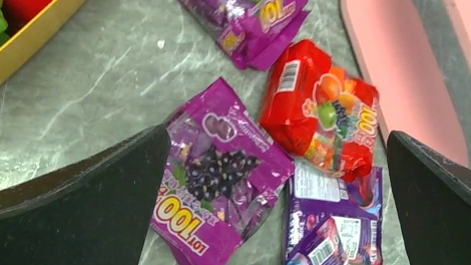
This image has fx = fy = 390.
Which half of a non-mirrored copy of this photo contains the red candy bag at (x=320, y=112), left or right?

right

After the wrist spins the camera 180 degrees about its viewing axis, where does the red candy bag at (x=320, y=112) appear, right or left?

left

